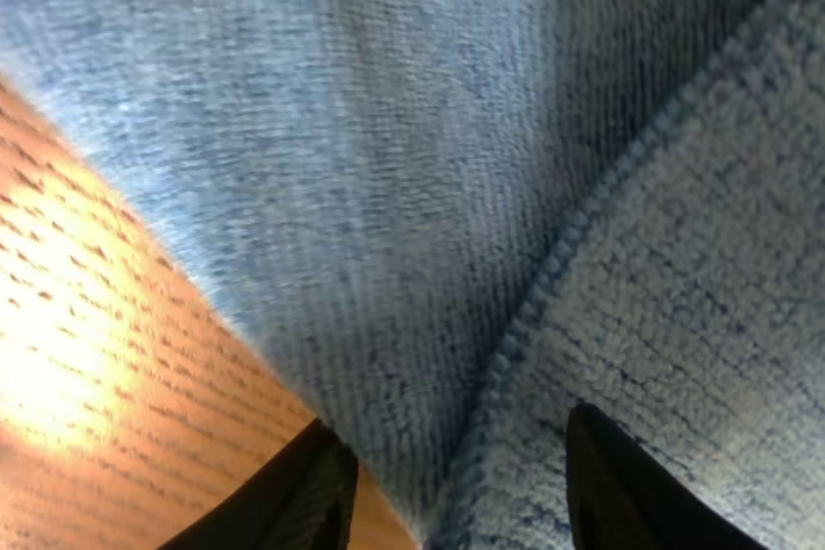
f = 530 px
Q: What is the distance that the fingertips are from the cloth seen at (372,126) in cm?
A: about 5.7 cm
